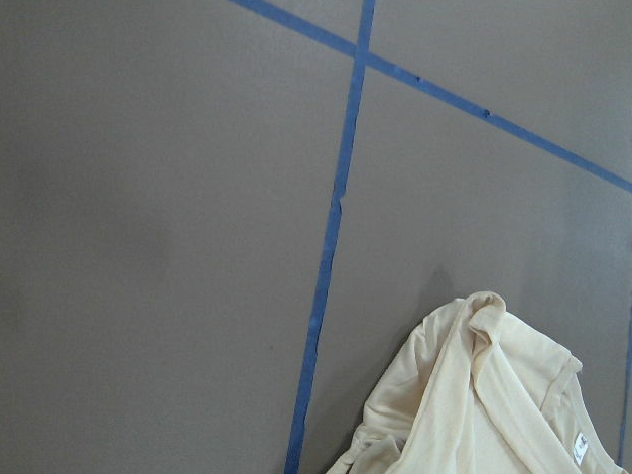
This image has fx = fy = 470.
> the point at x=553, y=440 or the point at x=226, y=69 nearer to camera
point at x=226, y=69
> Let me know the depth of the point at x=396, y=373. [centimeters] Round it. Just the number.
32
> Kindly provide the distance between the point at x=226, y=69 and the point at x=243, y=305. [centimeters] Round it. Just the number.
13
